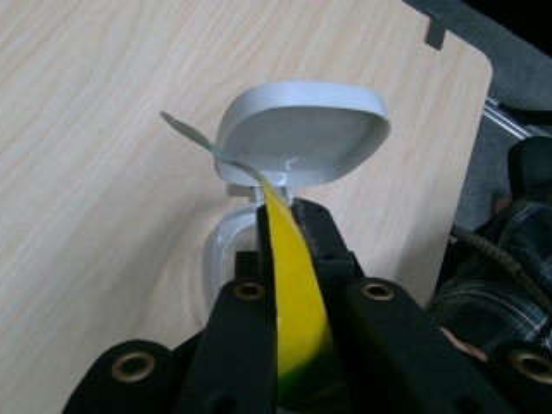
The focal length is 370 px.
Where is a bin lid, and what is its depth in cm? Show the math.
Pixel: (304, 128)
Edge pixels: (218, 133), (387, 133)
Size in pixels = 387 - 218 = 169 px
Physical size ≈ 7.3 cm
Distance from the camera = focal length · physical size / size in pixels = 370 · 7.3 / 169 = 16.0 cm
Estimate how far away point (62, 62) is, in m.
0.31
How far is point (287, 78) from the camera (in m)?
0.36
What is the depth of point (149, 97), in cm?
31.9
